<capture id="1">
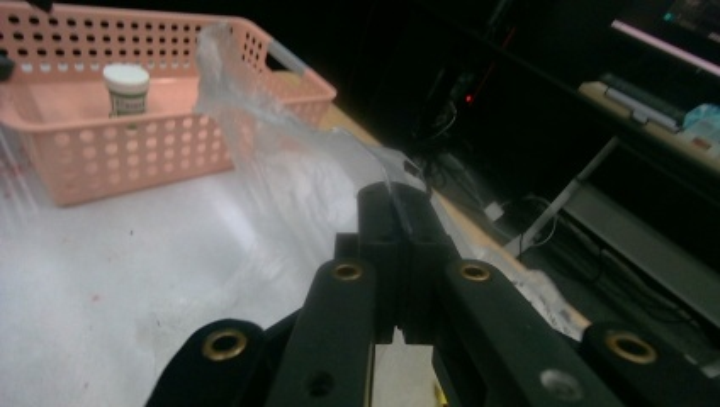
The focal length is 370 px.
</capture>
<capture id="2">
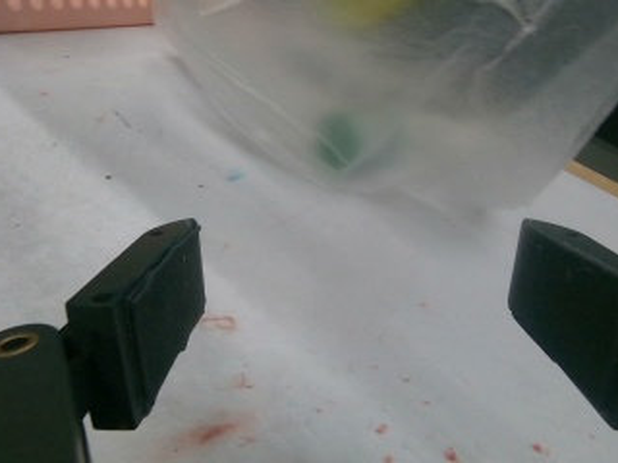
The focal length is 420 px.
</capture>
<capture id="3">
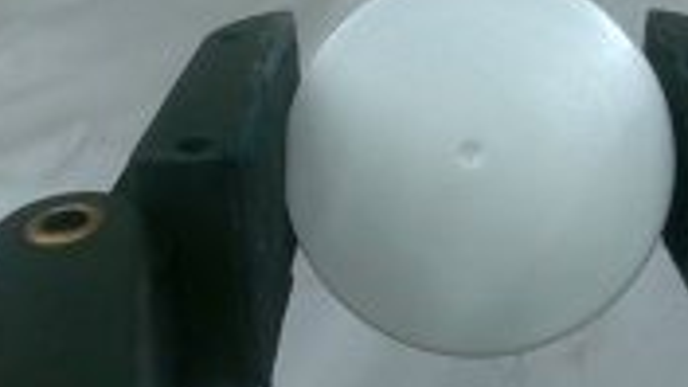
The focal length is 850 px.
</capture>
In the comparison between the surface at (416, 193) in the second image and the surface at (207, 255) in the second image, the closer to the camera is the surface at (207, 255) in the second image.
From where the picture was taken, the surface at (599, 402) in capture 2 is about 2.9 in away.
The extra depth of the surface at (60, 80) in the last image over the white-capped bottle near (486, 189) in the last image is 10.2 in.
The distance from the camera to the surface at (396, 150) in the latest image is 3.1 in.
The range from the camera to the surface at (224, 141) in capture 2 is 10.9 in.
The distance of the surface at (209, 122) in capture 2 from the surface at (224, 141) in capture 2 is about 1.1 in.
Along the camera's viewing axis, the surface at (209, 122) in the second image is 11.5 in out.
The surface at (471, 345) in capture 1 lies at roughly 2.4 in from the camera.
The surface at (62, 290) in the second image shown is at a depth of 6.6 in.
